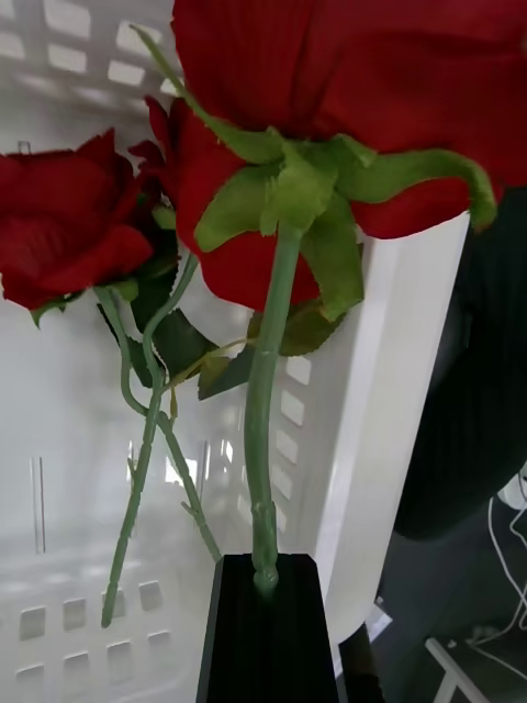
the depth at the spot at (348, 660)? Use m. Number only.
0.556
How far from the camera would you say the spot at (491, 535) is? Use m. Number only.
1.947
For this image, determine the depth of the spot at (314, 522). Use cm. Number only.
23.5
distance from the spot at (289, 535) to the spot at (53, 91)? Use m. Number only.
0.268
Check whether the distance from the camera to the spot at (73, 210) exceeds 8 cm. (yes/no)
yes
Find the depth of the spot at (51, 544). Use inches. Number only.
11.2
